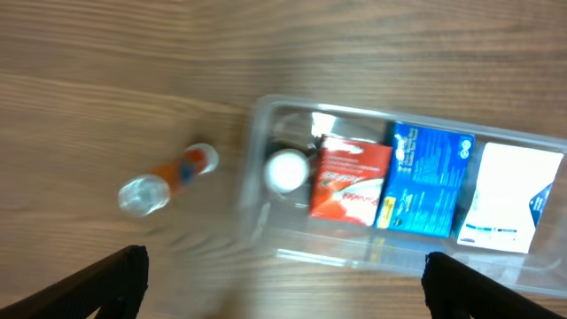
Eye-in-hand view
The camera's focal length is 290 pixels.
Query: Sideways adjustment for the bottle located at 146,193?
Result: Roughly 9.7 centimeters to the left for the bottle located at 146,193.
Query: Are my finger tips less than 40 centimeters off from the red box located at 353,165? Yes or no?
Result: yes
Query: After going 10 centimeters forward, am I still short of the container located at 310,239? Yes or no?
Result: yes
